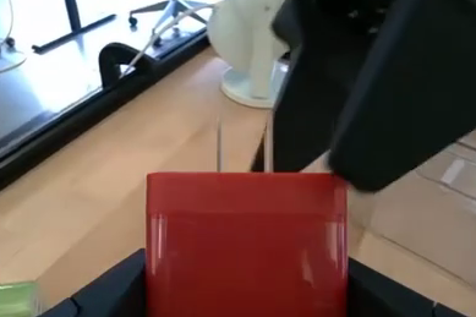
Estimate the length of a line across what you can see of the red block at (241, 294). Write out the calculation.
Real size: about 4.3 cm
Edge pixels: (147, 294), (345, 294)
Apparent size = 345 - 147 = 198 px
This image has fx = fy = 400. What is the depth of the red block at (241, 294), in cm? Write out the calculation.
Depth = focal length * real size / apparent size = 400 * 4.3 / 198 = 8.7 cm
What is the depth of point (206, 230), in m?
0.087
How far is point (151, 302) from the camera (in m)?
0.087
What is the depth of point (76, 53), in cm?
252.9
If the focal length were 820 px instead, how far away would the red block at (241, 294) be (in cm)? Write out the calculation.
Depth = focal length * real size / apparent size = 820 * 4.3 / 198 = 17.8 cm
